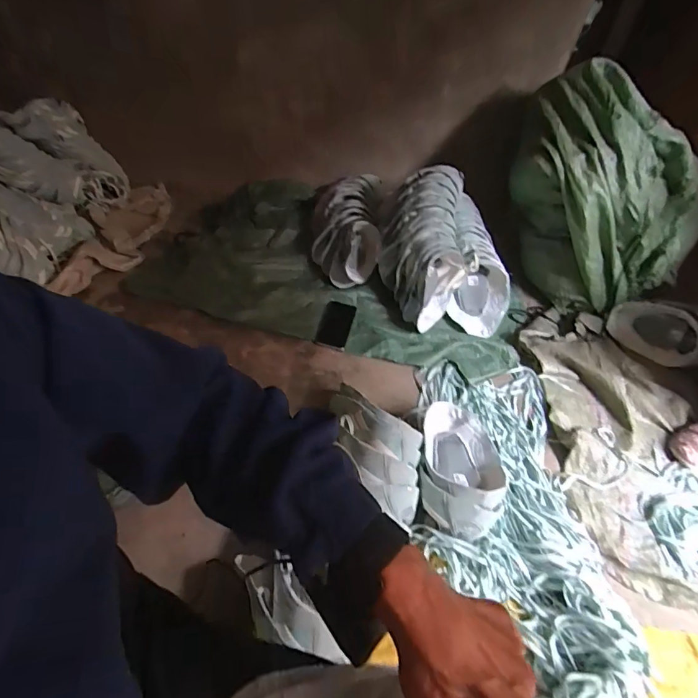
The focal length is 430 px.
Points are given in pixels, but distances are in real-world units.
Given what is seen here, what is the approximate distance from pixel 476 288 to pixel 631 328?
44.1 cm

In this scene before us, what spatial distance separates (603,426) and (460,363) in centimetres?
35.2

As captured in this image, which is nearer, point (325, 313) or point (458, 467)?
point (458, 467)

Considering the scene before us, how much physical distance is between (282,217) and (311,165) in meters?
0.271

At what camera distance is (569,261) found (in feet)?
3.902

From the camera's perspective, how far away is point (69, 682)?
0.235 m

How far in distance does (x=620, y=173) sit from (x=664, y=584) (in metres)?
0.835

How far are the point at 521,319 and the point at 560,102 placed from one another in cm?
55.8

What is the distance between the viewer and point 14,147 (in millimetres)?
1230

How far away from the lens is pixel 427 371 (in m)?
1.099

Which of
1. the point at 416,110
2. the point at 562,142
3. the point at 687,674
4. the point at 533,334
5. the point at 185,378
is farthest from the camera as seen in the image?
the point at 416,110

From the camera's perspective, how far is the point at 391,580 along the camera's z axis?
0.866 ft

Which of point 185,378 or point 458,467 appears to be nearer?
point 185,378

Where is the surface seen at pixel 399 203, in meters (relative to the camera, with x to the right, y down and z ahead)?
(0.140, -0.411, 1.207)

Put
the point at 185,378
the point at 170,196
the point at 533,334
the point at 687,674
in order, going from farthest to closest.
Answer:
1. the point at 170,196
2. the point at 533,334
3. the point at 687,674
4. the point at 185,378

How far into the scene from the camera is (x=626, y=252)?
3.581ft

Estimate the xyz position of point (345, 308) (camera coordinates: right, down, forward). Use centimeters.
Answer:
(-1.2, -11.7, 121.0)

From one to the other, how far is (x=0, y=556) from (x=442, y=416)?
0.806 metres

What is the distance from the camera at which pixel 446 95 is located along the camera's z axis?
1.228 meters

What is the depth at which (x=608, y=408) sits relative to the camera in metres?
1.084

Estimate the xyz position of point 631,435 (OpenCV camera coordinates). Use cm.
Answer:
(64.5, 19.6, 102.8)

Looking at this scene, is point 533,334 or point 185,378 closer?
point 185,378

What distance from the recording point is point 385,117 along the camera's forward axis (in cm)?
135.8
